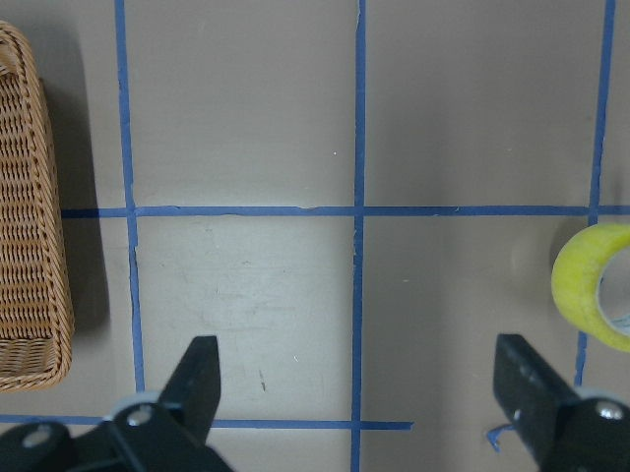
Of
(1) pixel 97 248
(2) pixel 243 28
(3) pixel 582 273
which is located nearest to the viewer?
(3) pixel 582 273

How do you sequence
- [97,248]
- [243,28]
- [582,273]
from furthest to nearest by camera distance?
[97,248] → [243,28] → [582,273]

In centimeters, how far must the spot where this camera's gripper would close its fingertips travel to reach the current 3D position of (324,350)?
34.6

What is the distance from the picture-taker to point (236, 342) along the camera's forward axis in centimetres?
49.6

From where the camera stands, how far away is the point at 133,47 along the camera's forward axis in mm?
455

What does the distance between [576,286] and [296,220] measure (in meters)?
0.271

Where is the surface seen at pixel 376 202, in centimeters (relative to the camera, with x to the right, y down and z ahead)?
(5.5, -3.3, 47.0)

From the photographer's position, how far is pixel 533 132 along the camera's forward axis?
45.6 cm

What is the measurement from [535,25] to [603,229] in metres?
0.208

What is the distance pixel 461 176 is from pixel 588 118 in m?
0.135

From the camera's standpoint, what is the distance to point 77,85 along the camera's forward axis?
18.17 inches

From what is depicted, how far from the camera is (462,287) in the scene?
48.1 centimetres

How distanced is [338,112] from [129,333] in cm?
32.3

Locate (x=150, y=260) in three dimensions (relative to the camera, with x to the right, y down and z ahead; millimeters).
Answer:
(-182, 27, 485)

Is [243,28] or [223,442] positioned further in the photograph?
[223,442]

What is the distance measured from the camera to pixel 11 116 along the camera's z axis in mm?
444

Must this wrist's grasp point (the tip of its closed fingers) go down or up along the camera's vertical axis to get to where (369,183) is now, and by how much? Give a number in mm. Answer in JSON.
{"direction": "up", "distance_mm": 90}

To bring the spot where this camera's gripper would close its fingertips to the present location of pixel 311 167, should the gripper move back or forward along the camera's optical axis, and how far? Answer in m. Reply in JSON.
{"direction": "forward", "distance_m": 0.308}

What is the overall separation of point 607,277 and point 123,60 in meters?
0.540

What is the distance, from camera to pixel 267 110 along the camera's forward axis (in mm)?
460

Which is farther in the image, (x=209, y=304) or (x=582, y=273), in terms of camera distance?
(x=209, y=304)

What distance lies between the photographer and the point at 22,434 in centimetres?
9.2

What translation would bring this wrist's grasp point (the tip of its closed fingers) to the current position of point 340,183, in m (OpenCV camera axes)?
(0.006, -0.091, 0.309)

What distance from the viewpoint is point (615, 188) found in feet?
1.518

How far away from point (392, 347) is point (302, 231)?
0.514 feet

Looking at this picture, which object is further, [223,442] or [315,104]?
[223,442]

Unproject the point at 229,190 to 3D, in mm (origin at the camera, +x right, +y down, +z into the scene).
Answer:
(-96, -45, 473)
